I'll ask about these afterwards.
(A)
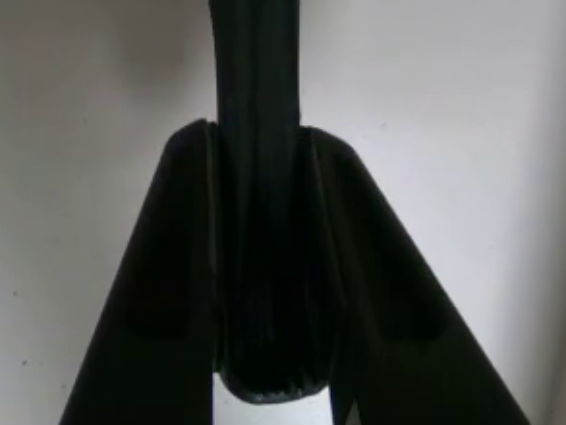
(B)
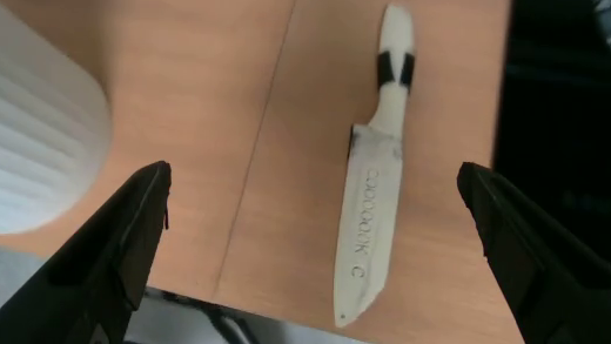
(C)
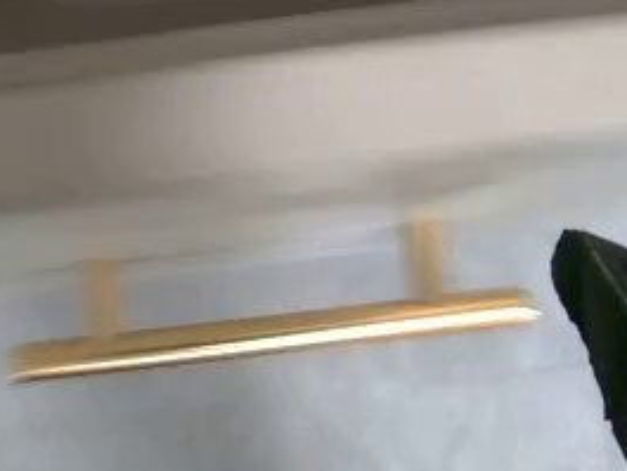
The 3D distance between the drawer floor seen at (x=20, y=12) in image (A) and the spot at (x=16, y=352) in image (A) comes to 11.0 cm.
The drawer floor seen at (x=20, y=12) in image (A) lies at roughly 16.0 cm from the camera.
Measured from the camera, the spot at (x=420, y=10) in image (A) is 18.6 cm away.
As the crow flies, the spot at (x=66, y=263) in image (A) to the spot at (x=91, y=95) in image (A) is 5.5 cm.
